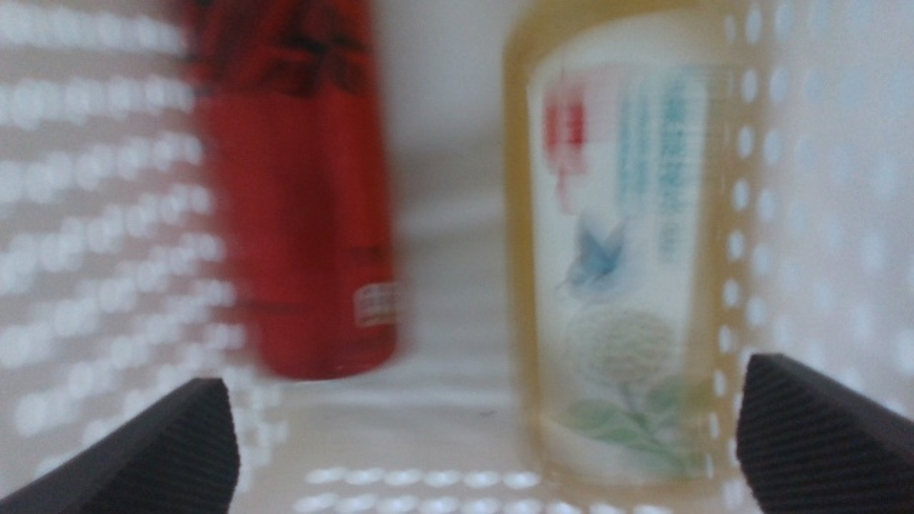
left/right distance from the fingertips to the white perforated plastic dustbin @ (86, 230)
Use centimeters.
Around 12.5 centimeters to the left.
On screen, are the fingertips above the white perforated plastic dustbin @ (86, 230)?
No.
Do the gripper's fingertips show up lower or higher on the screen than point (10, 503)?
The gripper's fingertips are higher in the picture.
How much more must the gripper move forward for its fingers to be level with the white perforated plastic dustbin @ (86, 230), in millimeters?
The white perforated plastic dustbin @ (86, 230): 102 millimeters.
